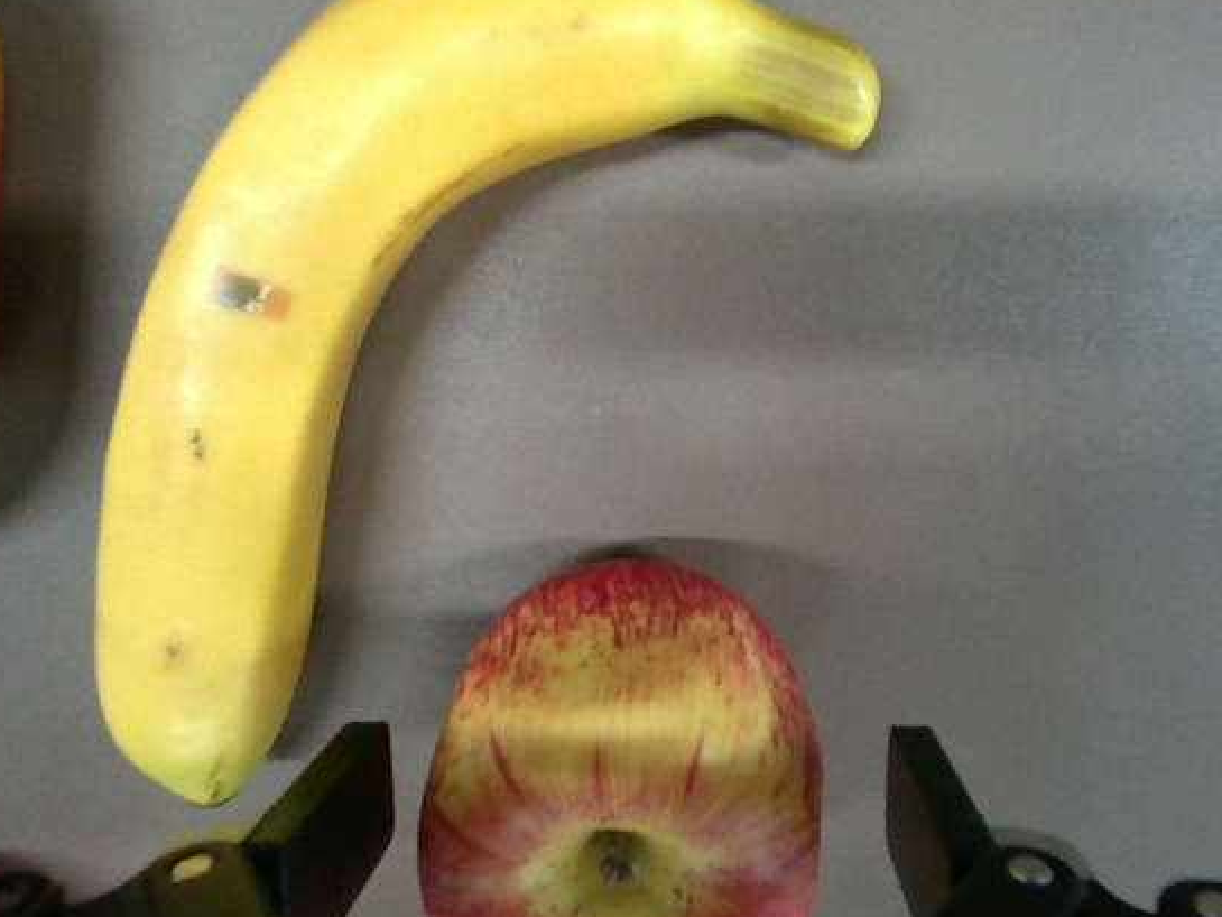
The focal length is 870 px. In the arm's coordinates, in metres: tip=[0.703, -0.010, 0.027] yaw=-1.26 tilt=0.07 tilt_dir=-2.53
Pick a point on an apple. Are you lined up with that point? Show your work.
Apple: at (619, 776)
Where the gripper would land: (638, 775)
Gap right in the picture ≈ 0.000 m
Gap up in the picture ≈ 0.020 m
Picture right, in the arm's axes = (cos(yaw), sin(yaw)) = (cos(-1.26), sin(-1.26)) = (0.306, -0.952)
Picture up, in the arm's axes = (-sin(yaw), cos(yaw)) = (0.952, 0.306)
Move = gap right × picture right + gap up × picture up = 0.000 × (0.306, -0.952) + 0.020 × (0.952, 0.306) = (0.019, 0.006) m
Goal = tip + move = (0.703, -0.010) + (0.019, 0.006) = (0.722, -0.004) m
Distance to move = √(0.019² + 0.006²) = 0.01992 m
Lined up (within 0.02 m)? 0.01992 < 0.02, so yes
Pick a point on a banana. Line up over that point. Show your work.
Banana: at (350, 281)
Where the gripper would land: (638, 775)
Gap right in the picture ≈ -0.045 m
Gap up in the picture ≈ 0.092 m
Picture right, in the arm's axes = (cos(yaw), sin(yaw)) = (cos(-1.26), sin(-1.26)) = (0.306, -0.952)
Picture up, in the arm's axes = (-sin(yaw), cos(yaw)) = (0.952, 0.306)
Move = gap right × picture right + gap up × picture up = -0.045 × (0.306, -0.952) + 0.092 × (0.952, 0.306) = (0.074, 0.071) m
Goal = tip + move = (0.703, -0.010) + (0.074, 0.071) = (0.777, 0.061) m
Distance to move = √(0.074² + 0.071²) = 0.103 m
Lined up already (within 0.02 m)? 0.103 ≥ 0.02, so no
